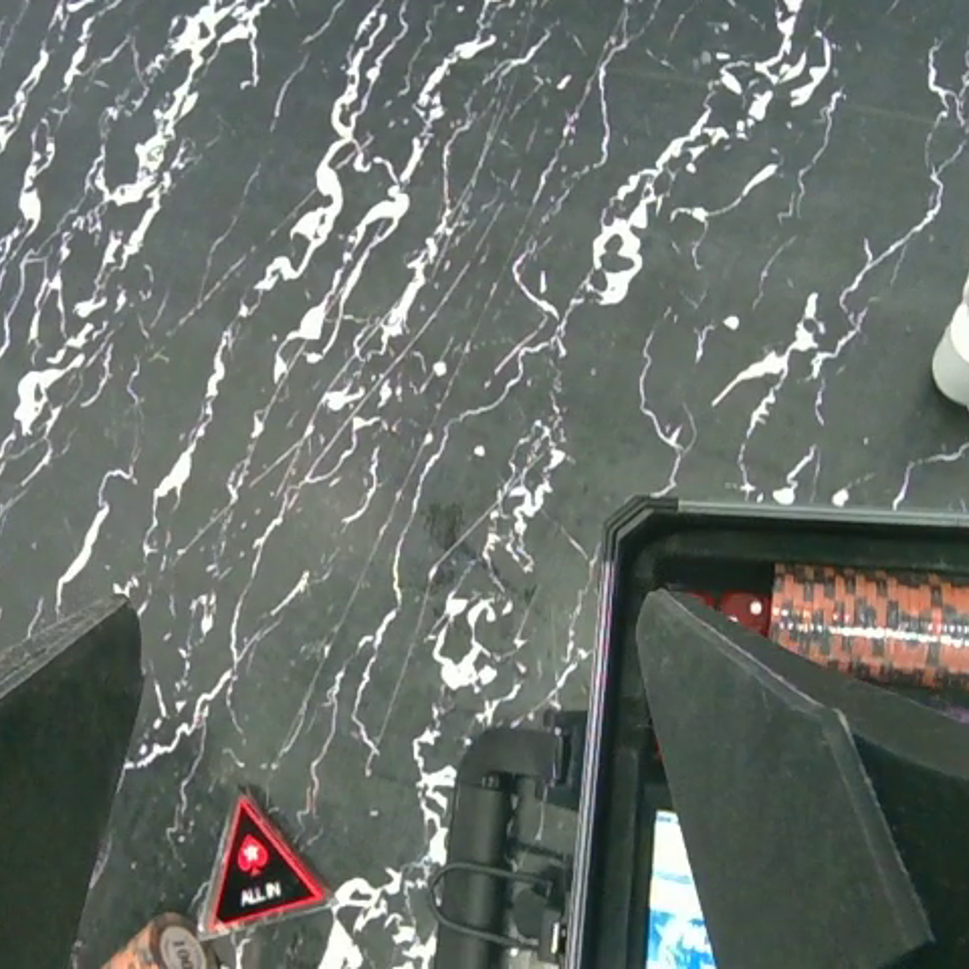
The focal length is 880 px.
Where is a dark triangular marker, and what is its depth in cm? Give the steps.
Position in the image: (267, 887)
Edge pixels: (236, 804), (266, 919)
Apparent span = √((266 − 236)² + (919 − 804)²) = 119 px
Real span ≈ 5.1 cm
Depth = focal length × real span / apparent span = 880 × 5.1 / 119 = 37.7 cm
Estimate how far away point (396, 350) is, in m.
0.45
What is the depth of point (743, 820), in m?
0.10
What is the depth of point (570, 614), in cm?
37.8
